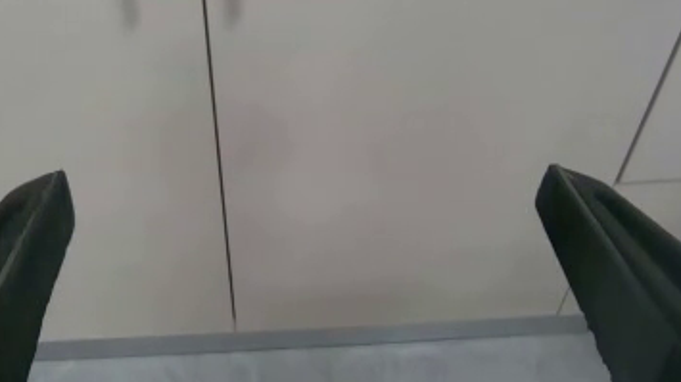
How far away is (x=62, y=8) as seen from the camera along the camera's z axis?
1.555 ft

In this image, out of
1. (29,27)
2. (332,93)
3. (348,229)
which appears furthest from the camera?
(348,229)

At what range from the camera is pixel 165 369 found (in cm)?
83.3

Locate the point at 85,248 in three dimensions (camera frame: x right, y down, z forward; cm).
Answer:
(-27.3, 6.2, 63.7)

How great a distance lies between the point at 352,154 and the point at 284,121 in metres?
0.076

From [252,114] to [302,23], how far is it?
0.095 meters

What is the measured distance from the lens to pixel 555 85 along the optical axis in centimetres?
59.2

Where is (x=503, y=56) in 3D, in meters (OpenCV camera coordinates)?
(0.137, -0.115, 0.564)

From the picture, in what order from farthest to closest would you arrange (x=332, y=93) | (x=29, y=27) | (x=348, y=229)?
(x=348, y=229)
(x=332, y=93)
(x=29, y=27)

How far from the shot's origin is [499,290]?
30.46 inches

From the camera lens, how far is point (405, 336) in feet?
2.904

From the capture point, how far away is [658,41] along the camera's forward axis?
1.902 ft

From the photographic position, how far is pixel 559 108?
61.0 cm

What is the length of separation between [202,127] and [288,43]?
0.112 m

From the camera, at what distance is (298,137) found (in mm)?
586

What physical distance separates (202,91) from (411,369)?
509mm

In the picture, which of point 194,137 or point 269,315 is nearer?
point 194,137

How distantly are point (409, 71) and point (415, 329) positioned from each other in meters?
0.430

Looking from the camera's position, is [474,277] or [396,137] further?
[474,277]

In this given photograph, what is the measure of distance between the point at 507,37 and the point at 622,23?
97 millimetres

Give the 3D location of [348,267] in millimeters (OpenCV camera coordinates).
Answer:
(6, 88, 711)

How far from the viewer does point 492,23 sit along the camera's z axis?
542 mm

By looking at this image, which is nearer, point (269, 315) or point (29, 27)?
point (29, 27)
